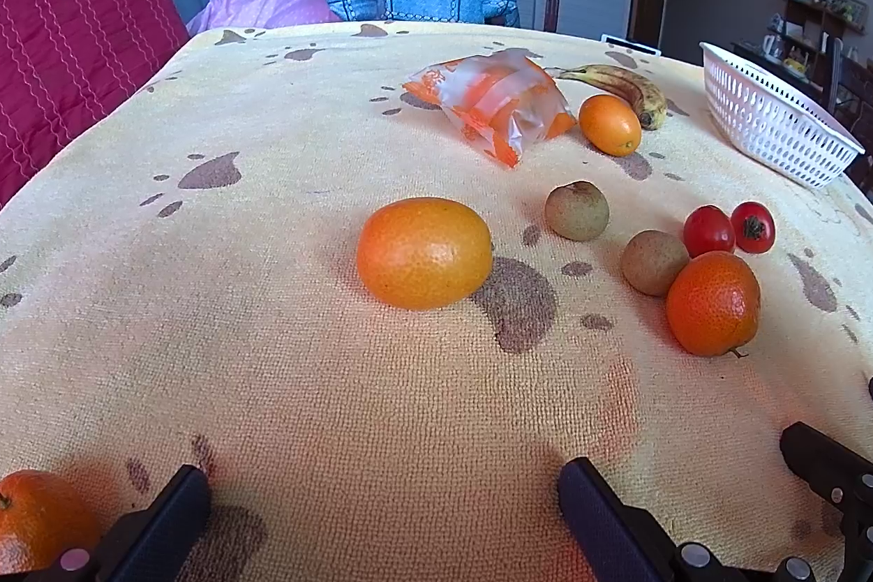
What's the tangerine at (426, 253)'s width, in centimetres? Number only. 4.4
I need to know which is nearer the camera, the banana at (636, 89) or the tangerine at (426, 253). tangerine
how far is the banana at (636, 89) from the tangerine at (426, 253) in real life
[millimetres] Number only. 301
